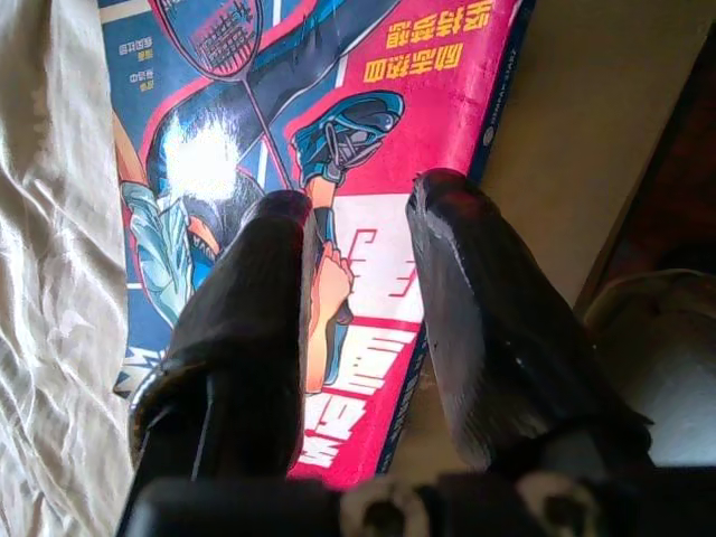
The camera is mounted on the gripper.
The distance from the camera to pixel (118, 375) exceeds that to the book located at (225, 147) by 7.3 centimeters.
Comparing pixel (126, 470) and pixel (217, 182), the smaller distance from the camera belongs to pixel (217, 182).
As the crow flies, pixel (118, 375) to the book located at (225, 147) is 14.6 centimeters.
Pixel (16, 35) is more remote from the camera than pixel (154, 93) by 4.9 centimeters.
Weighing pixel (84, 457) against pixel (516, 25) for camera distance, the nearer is pixel (516, 25).
